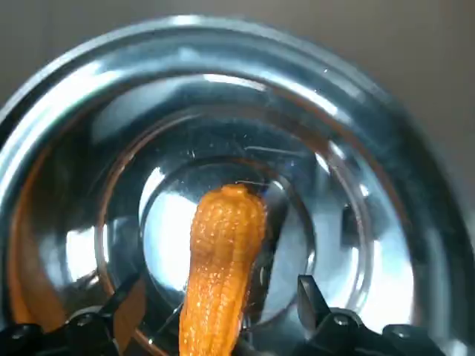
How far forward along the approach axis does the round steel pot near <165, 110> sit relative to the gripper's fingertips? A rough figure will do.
0.05 meters
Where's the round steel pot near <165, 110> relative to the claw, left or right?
left
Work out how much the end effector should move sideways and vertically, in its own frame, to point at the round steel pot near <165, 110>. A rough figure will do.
0.04 meters to the left, then 0.10 meters up
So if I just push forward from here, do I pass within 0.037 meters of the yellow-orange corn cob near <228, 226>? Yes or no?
yes
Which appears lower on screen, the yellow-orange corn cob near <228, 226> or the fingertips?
the fingertips
